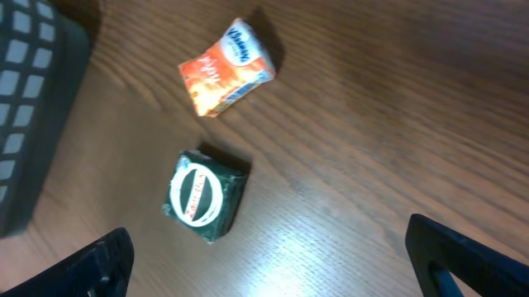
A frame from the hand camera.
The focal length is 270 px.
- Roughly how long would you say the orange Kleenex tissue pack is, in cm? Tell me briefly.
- Maybe 7.3cm.
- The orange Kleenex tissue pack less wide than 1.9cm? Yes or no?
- no
